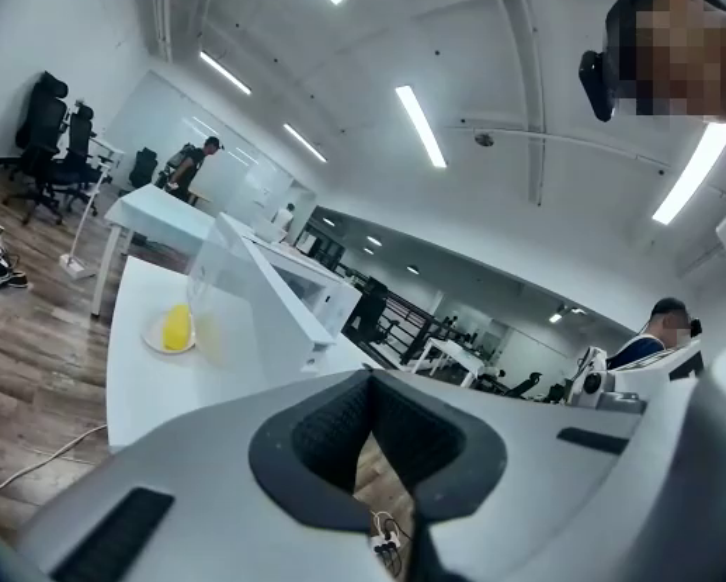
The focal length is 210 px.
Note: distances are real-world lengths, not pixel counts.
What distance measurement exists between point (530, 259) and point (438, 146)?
6.772ft

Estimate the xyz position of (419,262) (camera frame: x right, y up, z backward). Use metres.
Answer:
(1.378, 0.696, -5.049)

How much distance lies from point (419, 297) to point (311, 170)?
14.823ft

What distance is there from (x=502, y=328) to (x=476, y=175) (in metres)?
3.12

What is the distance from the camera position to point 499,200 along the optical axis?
289.4 cm

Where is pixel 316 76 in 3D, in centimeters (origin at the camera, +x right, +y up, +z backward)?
(-91.1, 396.3, -277.7)

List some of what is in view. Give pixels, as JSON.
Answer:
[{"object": "small plate", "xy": [157, 333]}]

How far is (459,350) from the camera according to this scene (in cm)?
313.5

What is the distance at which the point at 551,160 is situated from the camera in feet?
5.93

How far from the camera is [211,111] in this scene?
3009 millimetres

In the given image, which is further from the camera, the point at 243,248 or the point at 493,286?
the point at 493,286

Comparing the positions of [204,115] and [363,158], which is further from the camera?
[363,158]

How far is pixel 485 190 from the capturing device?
9.955 feet

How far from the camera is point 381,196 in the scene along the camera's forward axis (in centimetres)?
441.1

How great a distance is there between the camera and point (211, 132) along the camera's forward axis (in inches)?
128.43

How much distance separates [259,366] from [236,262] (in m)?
0.21

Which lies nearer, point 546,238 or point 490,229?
point 546,238

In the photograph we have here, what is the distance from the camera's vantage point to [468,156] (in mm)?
2749
